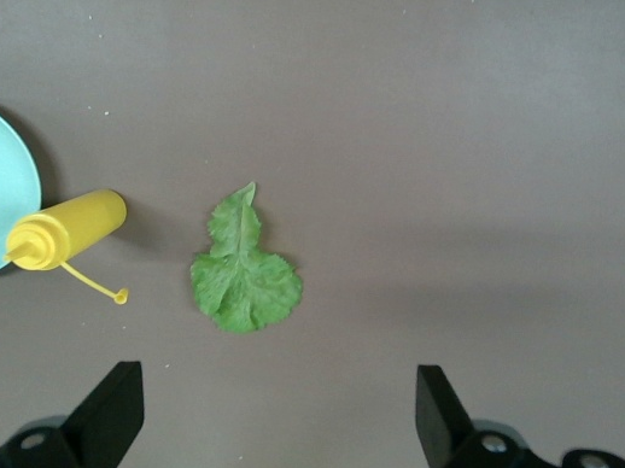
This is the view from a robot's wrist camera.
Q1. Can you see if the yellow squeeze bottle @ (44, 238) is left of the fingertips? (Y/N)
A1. Y.

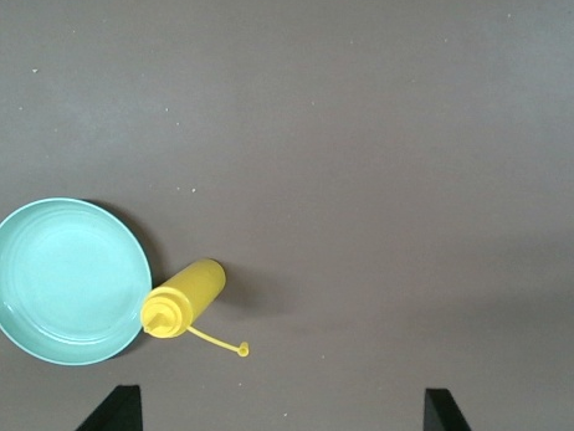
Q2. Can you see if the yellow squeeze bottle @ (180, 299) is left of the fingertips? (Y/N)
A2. Y.

